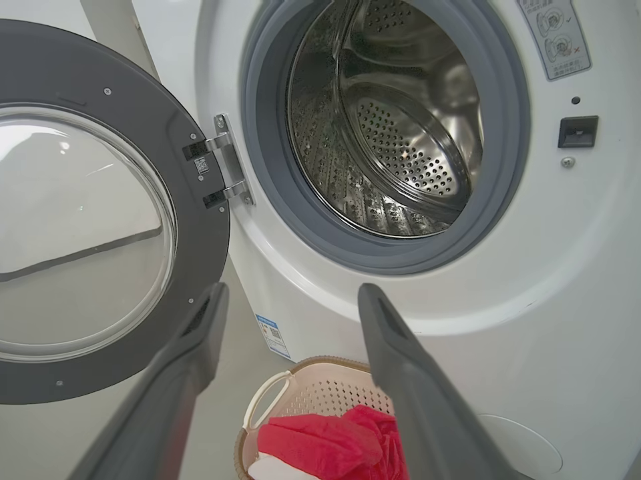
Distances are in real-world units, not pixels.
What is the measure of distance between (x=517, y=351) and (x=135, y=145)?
46.1 cm

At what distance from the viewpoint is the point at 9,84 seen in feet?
0.936

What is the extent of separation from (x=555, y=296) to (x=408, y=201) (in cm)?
37.7

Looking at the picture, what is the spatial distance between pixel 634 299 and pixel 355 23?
1.661 feet

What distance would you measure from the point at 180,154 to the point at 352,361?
14.66 inches

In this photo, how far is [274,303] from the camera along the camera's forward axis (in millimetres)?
562

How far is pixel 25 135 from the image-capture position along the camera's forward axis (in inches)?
11.94

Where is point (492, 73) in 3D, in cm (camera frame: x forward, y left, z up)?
(23.6, -11.9, 11.6)

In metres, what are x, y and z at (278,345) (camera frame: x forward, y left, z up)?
(0.639, 0.082, -0.210)

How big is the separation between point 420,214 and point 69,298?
0.560 meters

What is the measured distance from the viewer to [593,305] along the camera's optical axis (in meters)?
0.262

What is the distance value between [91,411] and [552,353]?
0.785 meters

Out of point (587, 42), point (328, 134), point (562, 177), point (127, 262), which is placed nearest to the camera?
point (587, 42)

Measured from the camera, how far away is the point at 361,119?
60.9 cm

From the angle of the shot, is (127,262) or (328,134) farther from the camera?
(328,134)

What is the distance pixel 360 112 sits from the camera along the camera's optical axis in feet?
1.980

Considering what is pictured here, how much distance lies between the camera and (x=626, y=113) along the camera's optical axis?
207 millimetres

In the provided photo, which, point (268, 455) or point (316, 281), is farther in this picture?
point (316, 281)

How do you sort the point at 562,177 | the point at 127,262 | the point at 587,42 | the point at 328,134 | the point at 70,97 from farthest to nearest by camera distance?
the point at 328,134
the point at 127,262
the point at 70,97
the point at 562,177
the point at 587,42

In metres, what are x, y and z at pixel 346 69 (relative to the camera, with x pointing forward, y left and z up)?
(0.565, -0.044, 0.293)

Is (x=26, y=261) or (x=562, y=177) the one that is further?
(x=26, y=261)

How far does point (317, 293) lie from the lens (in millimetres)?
488

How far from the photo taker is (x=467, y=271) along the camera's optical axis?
337mm
